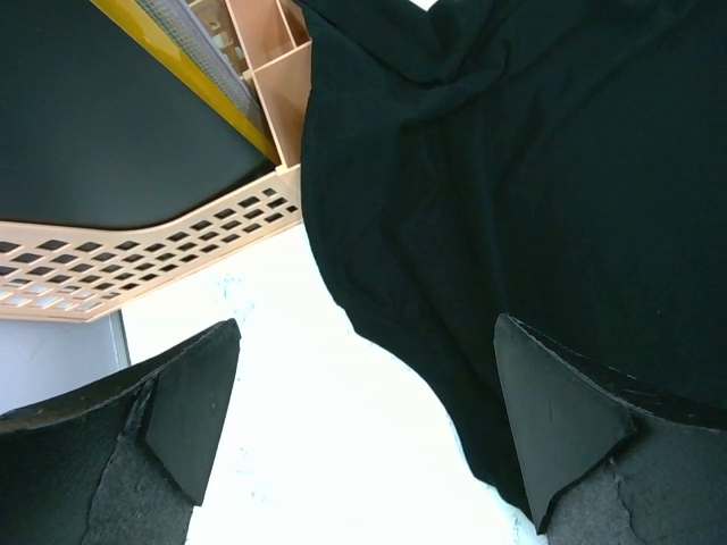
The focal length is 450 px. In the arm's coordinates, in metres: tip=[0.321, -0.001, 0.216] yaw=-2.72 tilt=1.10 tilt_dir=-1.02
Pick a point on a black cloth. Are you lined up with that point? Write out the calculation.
Black cloth: at (516, 158)
Going straight down, the gripper lands at: (435, 348)
Error right in the picture ~ 0.069 m
Error up in the picture ~ 0.144 m
Picture right, in the arm's axes = (cos(yaw), sin(yaw)) = (cos(-2.72), sin(-2.72)) = (-0.912, -0.409)
Picture up, in the arm's axes = (-sin(yaw), cos(yaw)) = (0.409, -0.912)
Move = error right * picture right + error up * picture up = 0.069 * (-0.912, -0.409) + 0.144 * (0.409, -0.912) = (-0.004, -0.160) m
Target = tip + move = (0.321, -0.001) + (-0.004, -0.160) = (0.317, -0.161) m
Distance to move = sqrt((-0.004)**2 + (-0.160)**2) = 0.160 m
Lined up (within 0.02 m)? 0.160 >= 0.02, so no
